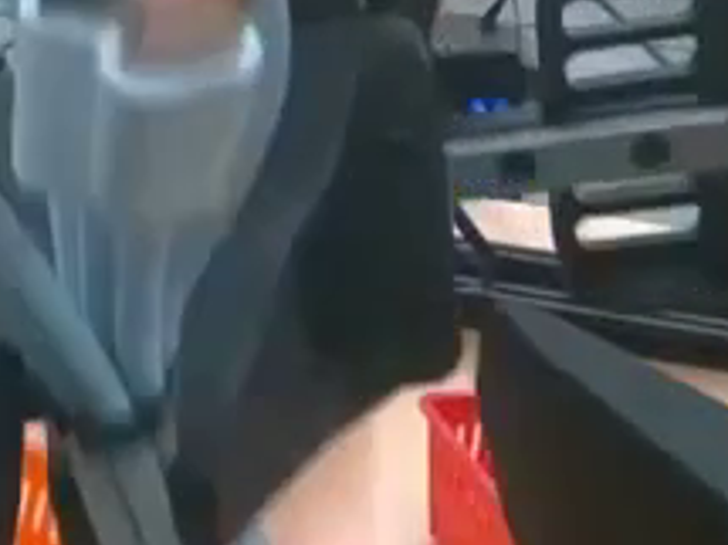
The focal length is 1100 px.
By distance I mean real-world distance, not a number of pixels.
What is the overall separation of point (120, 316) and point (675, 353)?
0.550m

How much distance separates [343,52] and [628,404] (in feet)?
0.289

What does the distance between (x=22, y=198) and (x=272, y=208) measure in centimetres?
5.4

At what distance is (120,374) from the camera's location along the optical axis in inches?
4.09

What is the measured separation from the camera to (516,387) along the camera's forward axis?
101 mm

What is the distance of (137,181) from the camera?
0.092 m

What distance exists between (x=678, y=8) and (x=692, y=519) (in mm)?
119

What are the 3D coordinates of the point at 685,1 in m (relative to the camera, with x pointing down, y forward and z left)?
(-0.042, 0.178, -0.049)

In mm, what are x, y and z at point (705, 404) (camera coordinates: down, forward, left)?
(10, 90, -25)

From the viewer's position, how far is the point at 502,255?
654 millimetres

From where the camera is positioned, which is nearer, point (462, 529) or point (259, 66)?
point (259, 66)

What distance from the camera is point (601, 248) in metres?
0.206

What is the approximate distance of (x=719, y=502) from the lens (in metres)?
0.076

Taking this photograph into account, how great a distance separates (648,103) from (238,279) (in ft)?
0.296

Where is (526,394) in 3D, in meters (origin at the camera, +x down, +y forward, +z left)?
(0.010, 0.099, -0.013)

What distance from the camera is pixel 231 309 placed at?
0.415ft

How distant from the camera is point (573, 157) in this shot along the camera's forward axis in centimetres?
18.4

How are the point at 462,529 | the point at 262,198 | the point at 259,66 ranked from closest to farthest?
the point at 259,66
the point at 262,198
the point at 462,529

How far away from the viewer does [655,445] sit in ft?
0.272

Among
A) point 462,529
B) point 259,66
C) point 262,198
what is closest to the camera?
point 259,66

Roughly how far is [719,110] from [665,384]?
10.3cm
